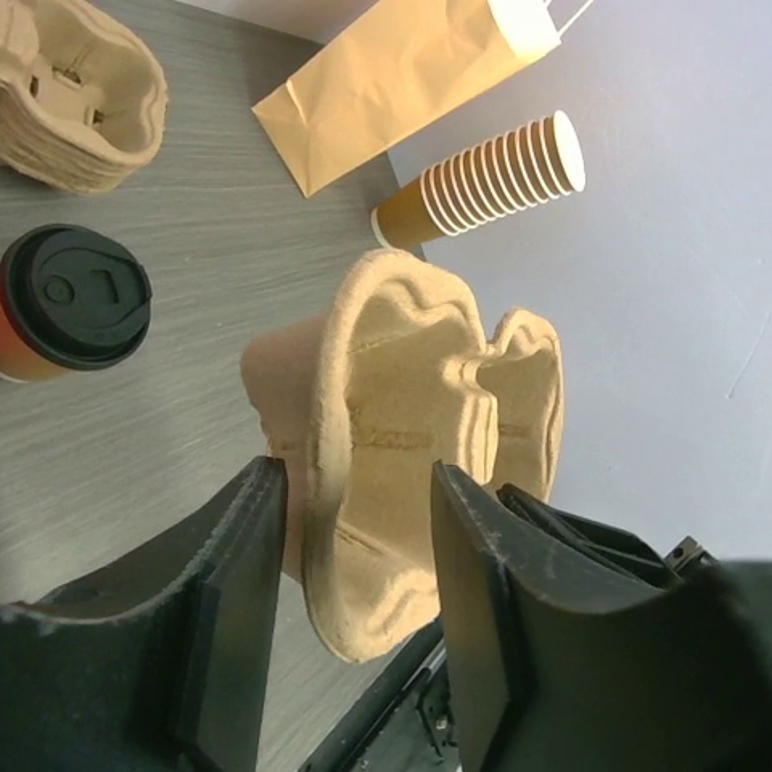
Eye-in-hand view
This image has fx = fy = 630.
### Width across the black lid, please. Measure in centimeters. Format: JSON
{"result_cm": 8.2}

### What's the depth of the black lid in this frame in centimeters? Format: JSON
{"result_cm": 35.7}

